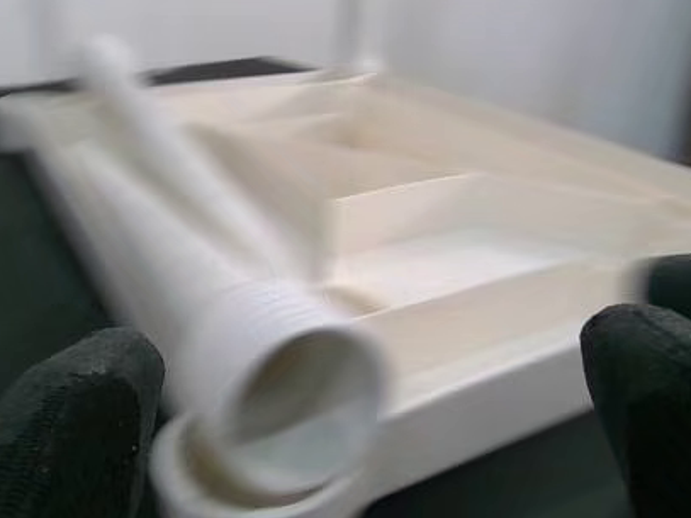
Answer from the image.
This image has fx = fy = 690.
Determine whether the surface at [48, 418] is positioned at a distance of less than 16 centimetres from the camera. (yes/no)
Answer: yes
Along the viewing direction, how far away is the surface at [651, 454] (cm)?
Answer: 8 centimetres
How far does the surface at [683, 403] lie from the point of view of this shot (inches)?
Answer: 3 inches
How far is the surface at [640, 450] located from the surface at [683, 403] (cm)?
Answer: 1 centimetre
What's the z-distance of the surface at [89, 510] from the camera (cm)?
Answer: 7 centimetres
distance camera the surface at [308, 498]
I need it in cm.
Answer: 18 centimetres
